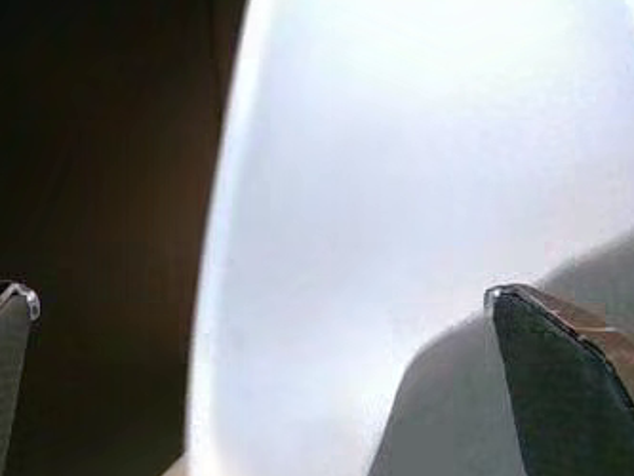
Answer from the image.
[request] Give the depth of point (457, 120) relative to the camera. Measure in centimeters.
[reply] roughly 55 centimeters
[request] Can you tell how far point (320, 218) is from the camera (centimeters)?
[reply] roughly 53 centimeters
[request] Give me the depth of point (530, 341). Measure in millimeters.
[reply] roughly 104 millimeters
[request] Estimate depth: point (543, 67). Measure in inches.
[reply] roughly 22 inches
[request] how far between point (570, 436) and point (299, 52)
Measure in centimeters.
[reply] roughly 45 centimeters
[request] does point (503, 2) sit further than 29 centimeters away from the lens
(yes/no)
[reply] yes
